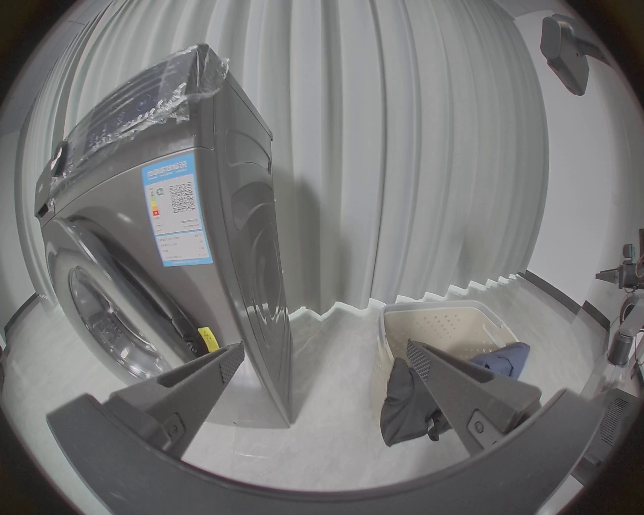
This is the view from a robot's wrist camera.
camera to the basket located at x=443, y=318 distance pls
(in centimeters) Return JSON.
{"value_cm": 47.1}
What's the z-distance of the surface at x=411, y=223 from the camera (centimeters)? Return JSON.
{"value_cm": 78.7}
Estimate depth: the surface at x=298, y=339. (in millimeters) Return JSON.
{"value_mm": 769}
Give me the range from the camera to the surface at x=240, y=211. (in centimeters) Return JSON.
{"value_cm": 22.2}
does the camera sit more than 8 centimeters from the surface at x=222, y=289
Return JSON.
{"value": true}
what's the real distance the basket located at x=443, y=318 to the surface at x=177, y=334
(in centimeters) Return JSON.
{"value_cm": 65.1}
